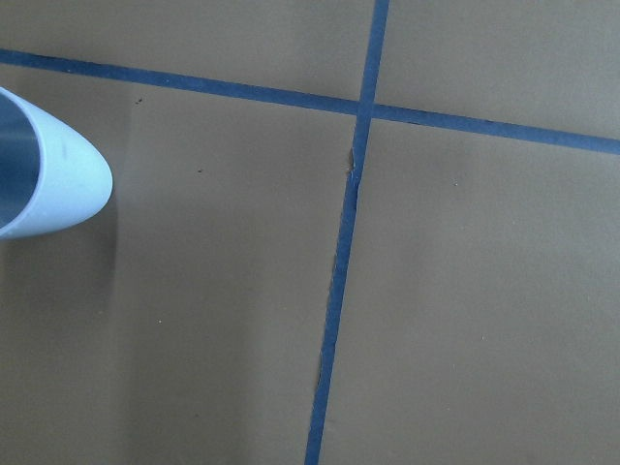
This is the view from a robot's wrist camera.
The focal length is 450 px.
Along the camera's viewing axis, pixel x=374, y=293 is 13 in out.
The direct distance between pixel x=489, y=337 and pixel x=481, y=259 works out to 2 in.
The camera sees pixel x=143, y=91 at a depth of 12 in.
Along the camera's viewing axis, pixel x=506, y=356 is 13 in out.
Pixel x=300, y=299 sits 13 in from the camera.
